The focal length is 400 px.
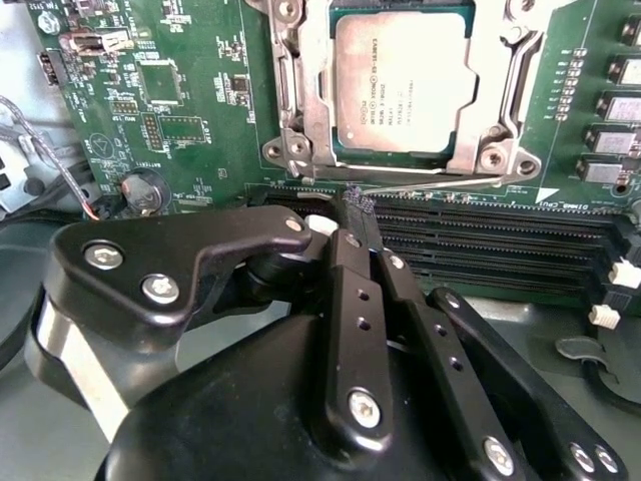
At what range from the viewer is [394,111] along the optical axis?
131 mm

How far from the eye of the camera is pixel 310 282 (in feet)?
0.377

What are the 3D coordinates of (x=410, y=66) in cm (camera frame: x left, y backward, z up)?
(-2.8, -12.3, 5.3)

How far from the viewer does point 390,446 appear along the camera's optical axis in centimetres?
6.7

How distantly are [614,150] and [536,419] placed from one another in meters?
0.089

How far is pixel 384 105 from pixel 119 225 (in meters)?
0.090

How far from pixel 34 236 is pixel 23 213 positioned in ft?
0.048

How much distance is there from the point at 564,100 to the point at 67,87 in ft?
0.629

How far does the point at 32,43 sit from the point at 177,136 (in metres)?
0.081

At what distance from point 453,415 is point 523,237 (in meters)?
0.103

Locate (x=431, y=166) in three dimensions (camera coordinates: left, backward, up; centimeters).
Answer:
(-4.0, -14.3, 2.6)

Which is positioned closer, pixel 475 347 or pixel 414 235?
pixel 475 347

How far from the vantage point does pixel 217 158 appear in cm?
16.9

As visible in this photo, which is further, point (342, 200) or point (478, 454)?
point (342, 200)

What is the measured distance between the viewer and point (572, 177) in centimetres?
13.7

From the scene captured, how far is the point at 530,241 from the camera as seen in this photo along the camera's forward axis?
152 mm

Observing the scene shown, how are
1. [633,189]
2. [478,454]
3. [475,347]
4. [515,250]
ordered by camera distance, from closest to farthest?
[478,454] < [475,347] < [633,189] < [515,250]

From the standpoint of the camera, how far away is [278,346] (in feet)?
0.255

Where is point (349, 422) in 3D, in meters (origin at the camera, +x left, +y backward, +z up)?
(-0.005, -0.061, -0.028)

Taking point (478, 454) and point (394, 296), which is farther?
point (394, 296)

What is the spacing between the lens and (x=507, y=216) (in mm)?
149

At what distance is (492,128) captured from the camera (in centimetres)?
13.1

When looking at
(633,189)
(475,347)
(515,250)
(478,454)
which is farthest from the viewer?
(515,250)
